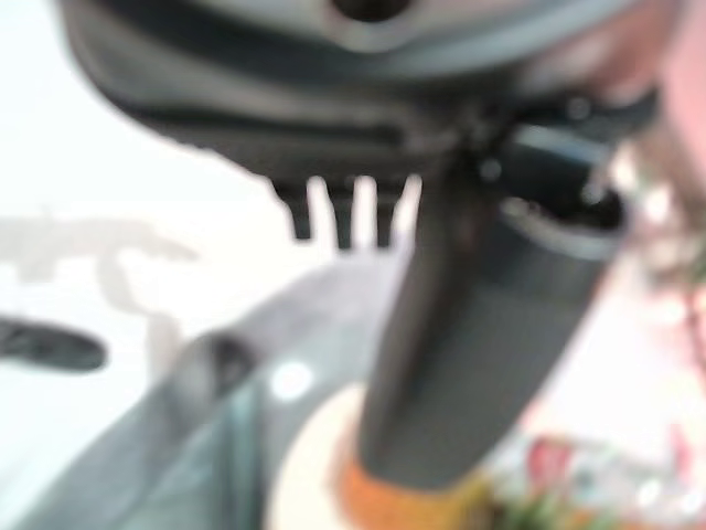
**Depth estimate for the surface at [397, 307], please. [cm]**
Approximately 7.9 cm

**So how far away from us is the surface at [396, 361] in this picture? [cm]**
Approximately 7.6 cm

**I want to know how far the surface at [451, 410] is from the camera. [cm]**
Approximately 7.2 cm

